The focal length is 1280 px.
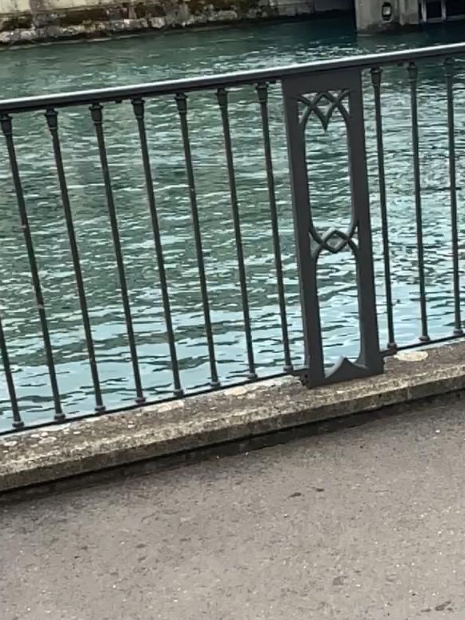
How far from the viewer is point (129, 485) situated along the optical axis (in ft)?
12.6

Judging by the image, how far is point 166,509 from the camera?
3653 mm

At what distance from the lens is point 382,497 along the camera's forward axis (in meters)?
3.57

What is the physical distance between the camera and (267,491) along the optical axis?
3.69 meters
